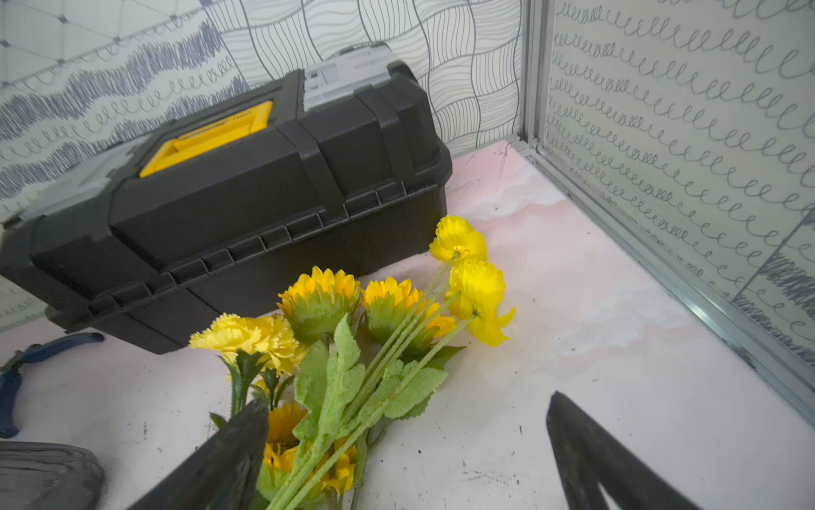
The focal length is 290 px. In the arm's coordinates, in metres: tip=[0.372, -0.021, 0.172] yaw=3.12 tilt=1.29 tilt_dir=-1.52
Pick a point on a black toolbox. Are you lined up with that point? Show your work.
Black toolbox: at (247, 190)
Going straight down, the gripper lands at: (459, 496)
Offset right in the picture ≈ -0.141 m
Offset up in the picture ≈ 0.175 m
Picture right, in the arm's axes = (cos(yaw), sin(yaw)) = (cos(3.12), sin(3.12)) = (-1.000, 0.022)
Picture up, in the arm's axes = (-sin(yaw), cos(yaw)) = (-0.022, -1.000)
Move = offset right * picture right + offset up * picture up = -0.141 * (-1.000, 0.022) + 0.175 * (-0.022, -1.000) = (0.137, -0.178) m
Goal = tip + move = (0.372, -0.021) + (0.137, -0.178) = (0.509, -0.199) m
Distance to move = sqrt(0.137^2 + (-0.178)^2) = 0.225 m
Lined up (within 0.02 m)? 0.225 >= 0.02, so no
